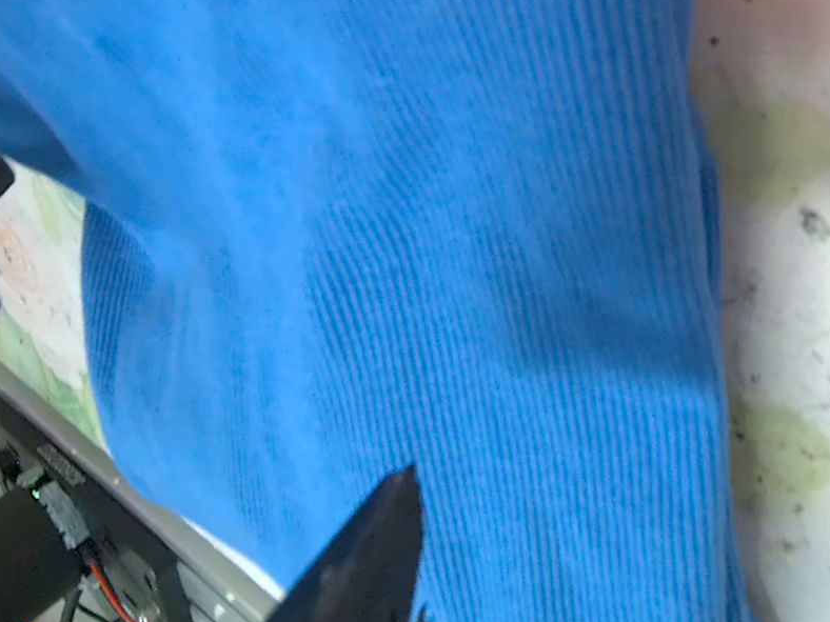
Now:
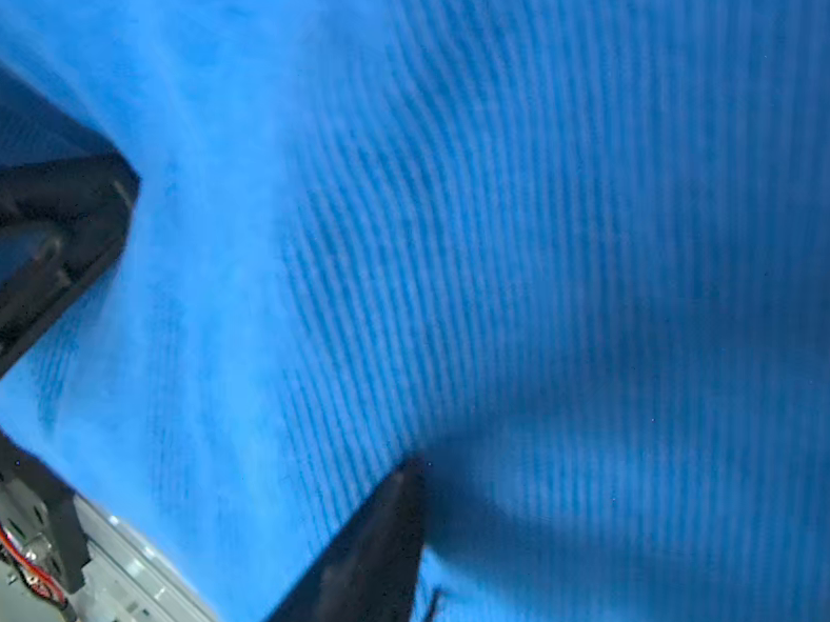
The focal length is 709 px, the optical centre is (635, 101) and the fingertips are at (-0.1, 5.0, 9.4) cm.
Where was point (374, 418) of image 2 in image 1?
[382, 420]
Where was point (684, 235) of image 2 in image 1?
[560, 259]
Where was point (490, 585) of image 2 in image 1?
[478, 549]
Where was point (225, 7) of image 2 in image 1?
[262, 136]
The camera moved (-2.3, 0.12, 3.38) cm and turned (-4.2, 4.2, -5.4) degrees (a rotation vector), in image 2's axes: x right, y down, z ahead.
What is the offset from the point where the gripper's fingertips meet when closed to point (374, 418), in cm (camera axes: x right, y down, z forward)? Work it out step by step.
Same point in image 1: (382, 420)
Lens distortion: small, but non-square pixels can throw off triangulation
Depth ≈ 9.3 cm
Right of the camera ≈ -3.4 cm
Down from the camera ≈ 3.9 cm
From the fingertips = (right, down, depth) − fingertips = (-3.4, 3.9, 9.3) − (-0.1, 5.0, 9.4) = (-3.3, -1.1, -0.1) cm
Between the fingers? maybe
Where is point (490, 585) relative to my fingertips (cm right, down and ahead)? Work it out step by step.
Same point in image 1: (478, 549)
Lens distortion: small
With the camera's turn undone = (478, 549) rotated by (4.2, -4.2, 5.4) degrees = (392, 469)
Parallax in y = 469 − 585 = -116 px
Pixels from centre = 469 − 101 = 368 px
Depth = (focal length × move down − pixels from centre × move ahead) / parallax = (709 × 0.12 − 368 × 3.38) / (-116) = (85.08 − 1243.84) / (-116) = -1158.76 / (-116) = 10.0 cm
Right of the camera ≈ -2.0 cm
Down from the camera ≈ 6.4 cm
From the fingertips = (right, down, depth) − fingertips = (-2.0, 6.4, 10.0) − (-0.1, 5.0, 9.4) = (-1.9, 1.4, 0.6) cm
Between the fingers? maybe
